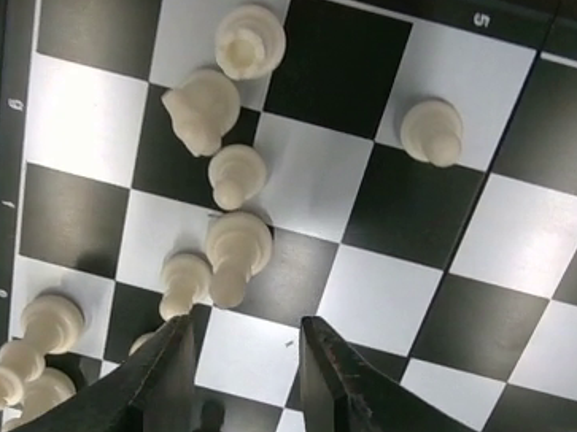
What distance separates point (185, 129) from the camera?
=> 151 millimetres from the camera.
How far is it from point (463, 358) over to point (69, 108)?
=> 140 millimetres
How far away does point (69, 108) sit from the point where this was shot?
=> Looks like 172 millimetres.
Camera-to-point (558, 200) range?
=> About 176 millimetres.
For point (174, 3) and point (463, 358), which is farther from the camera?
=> The more distant is point (463, 358).
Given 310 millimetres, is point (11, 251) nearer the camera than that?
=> Yes.
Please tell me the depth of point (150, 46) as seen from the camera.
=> It's 165 millimetres away.
